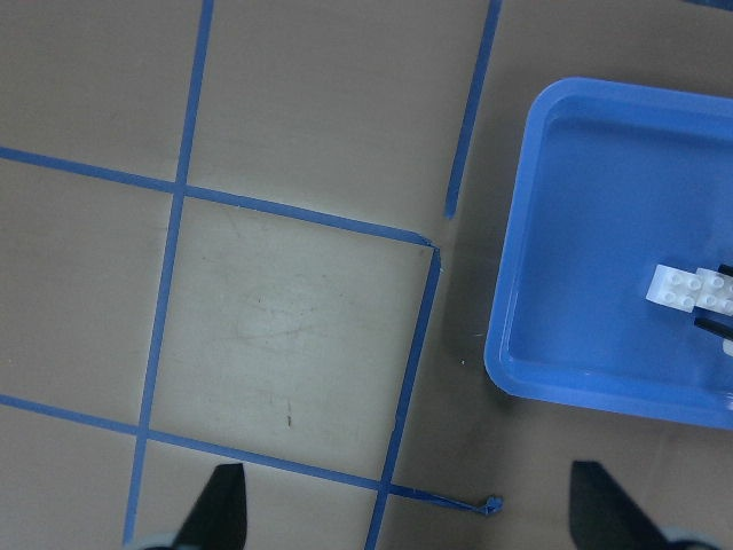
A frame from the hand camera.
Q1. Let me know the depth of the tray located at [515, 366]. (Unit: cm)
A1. 47.4 cm

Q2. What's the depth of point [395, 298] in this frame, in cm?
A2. 48.2 cm

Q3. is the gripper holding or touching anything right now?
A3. no, there's nothing between its fingers and it doesn't seem to be touching anything.

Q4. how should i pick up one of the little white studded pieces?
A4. grip it gently by its opposite sides and lift it straight up so it clears the rim.

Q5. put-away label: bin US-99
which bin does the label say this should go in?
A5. it should go in bin US-99.

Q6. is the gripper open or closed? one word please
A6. open

